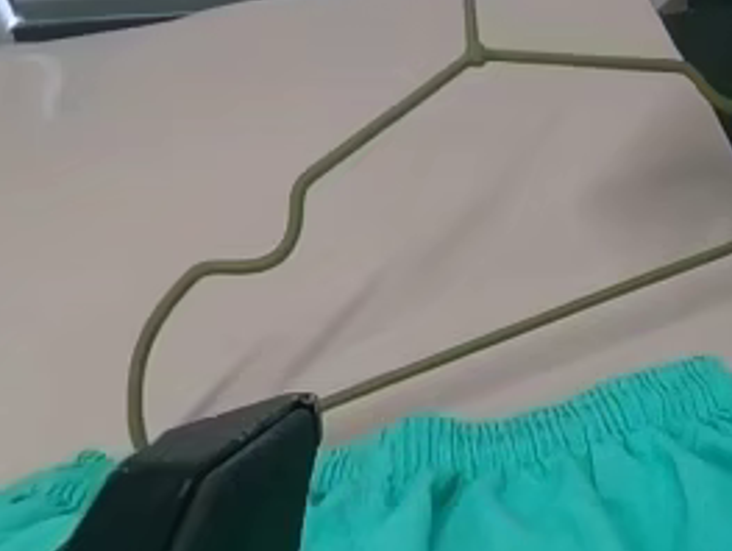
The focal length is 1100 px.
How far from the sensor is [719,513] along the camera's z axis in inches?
10.36

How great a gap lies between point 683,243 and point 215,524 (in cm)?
33.5

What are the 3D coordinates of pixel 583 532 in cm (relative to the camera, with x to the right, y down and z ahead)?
(5.2, 6.3, 26.1)

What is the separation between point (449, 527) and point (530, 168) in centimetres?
21.7

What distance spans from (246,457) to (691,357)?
245 millimetres

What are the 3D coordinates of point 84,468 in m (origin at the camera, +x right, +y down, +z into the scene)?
(-0.081, 0.057, 0.335)

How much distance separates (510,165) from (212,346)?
0.486ft

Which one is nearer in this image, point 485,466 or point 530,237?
point 485,466

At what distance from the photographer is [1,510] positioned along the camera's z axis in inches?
12.67

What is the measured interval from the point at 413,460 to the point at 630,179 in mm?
184

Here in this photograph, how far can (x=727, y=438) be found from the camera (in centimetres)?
28.0

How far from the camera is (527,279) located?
390 millimetres

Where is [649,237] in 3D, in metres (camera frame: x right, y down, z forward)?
(0.103, -0.015, 0.396)

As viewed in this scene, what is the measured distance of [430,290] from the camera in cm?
39.5

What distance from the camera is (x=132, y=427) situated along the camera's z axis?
0.362 meters

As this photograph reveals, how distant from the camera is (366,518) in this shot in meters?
0.282

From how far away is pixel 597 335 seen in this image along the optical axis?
0.355 metres

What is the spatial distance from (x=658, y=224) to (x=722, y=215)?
0.079 feet

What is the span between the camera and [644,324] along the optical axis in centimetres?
35.5
